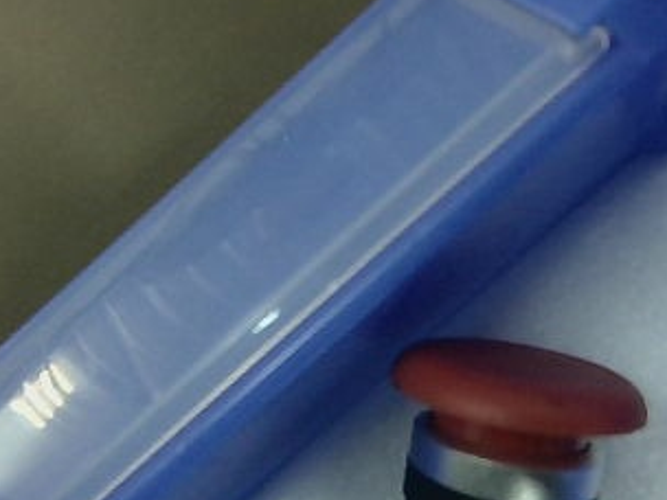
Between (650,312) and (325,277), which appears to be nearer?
(325,277)

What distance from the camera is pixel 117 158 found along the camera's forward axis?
207 mm

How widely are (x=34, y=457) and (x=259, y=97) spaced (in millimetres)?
89

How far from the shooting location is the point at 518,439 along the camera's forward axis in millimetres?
150

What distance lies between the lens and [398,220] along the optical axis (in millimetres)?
139

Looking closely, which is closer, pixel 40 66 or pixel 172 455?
pixel 172 455

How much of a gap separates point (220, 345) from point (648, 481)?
9.8 cm

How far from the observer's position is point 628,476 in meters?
0.197

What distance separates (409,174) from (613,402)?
0.152ft

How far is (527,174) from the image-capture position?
14.7 centimetres

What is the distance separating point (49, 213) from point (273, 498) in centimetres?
7.3

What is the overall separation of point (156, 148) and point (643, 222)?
9.6 cm

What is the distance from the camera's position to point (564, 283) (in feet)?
0.635

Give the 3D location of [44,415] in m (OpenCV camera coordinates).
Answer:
(-0.042, 0.024, 0.149)

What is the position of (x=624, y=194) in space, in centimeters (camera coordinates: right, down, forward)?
(5.4, -1.0, 19.1)

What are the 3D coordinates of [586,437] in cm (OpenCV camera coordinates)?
(3.7, 2.7, 15.0)

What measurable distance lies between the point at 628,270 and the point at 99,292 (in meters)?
0.099

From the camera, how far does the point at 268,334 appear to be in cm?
14.1

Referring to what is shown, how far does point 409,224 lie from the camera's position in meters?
0.138

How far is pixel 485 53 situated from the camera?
0.140m

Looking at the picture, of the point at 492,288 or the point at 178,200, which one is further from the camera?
the point at 492,288
